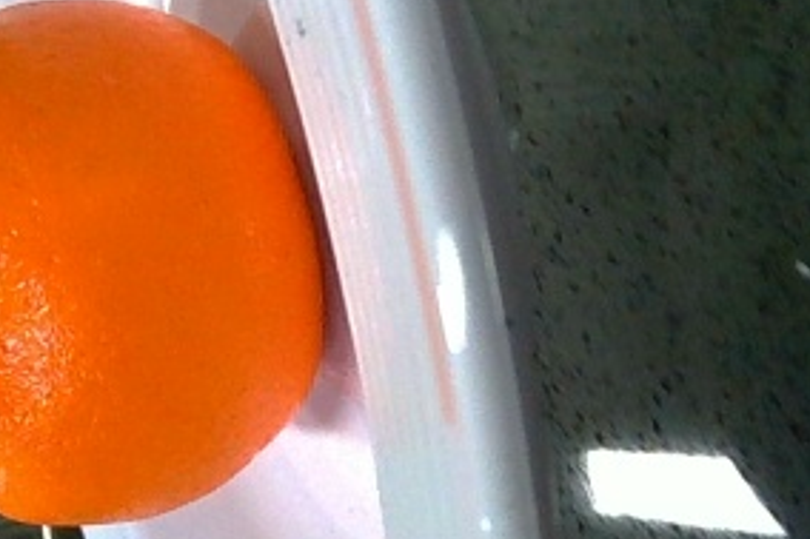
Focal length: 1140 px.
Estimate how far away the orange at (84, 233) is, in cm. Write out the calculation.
True size ≈ 6.2 cm
Opposite edges: (10, 10), (175, 506)
Size in pixels = √((175 − 10)² + (506 − 10)²) = 523 px
Depth = focal length × true size / size in pixels = 1140 × 6.2 / 523 = 13.5 cm
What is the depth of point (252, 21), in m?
0.144
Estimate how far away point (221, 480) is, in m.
0.147
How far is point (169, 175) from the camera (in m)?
0.128
